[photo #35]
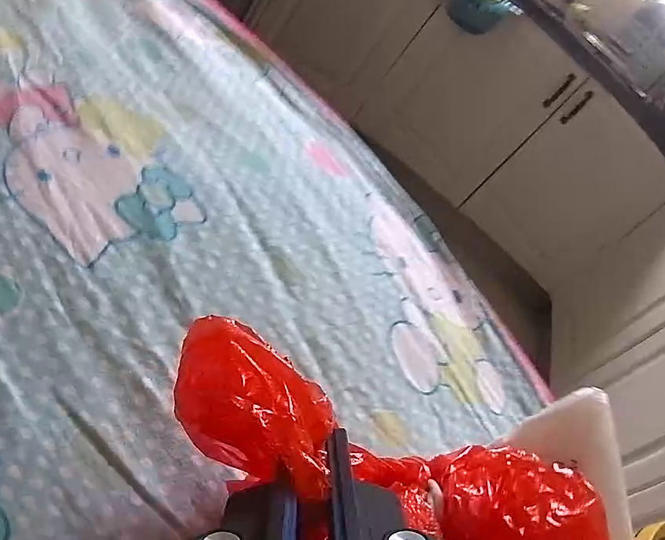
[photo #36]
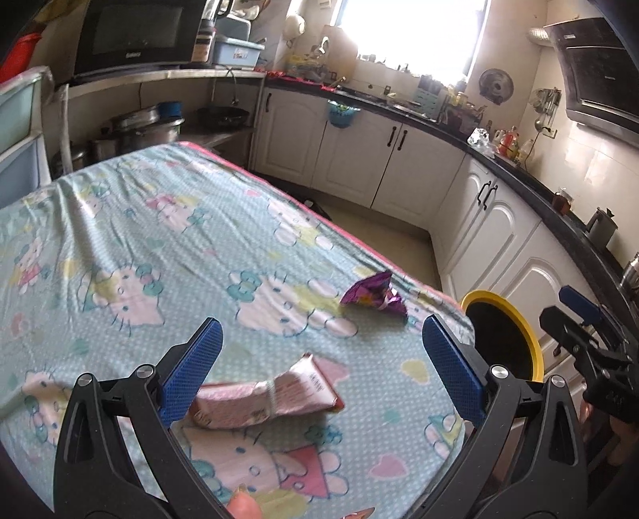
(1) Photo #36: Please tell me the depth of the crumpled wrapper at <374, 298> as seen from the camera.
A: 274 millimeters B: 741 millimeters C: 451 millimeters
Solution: A
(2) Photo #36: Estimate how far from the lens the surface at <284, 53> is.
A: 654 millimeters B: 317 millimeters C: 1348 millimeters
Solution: C
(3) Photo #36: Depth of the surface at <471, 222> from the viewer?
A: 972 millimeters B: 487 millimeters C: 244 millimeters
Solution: A
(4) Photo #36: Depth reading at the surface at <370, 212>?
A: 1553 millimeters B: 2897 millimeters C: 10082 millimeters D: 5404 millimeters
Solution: A
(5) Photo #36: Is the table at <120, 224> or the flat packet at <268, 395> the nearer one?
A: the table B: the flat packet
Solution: B
